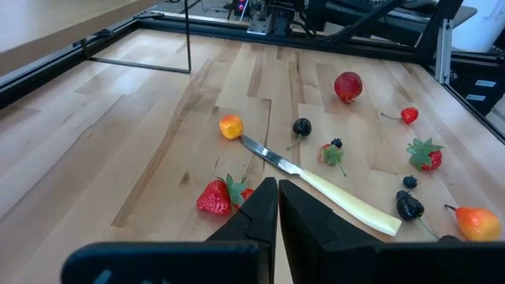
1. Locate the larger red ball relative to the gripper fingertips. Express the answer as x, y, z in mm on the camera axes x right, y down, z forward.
(147, -117, 319)
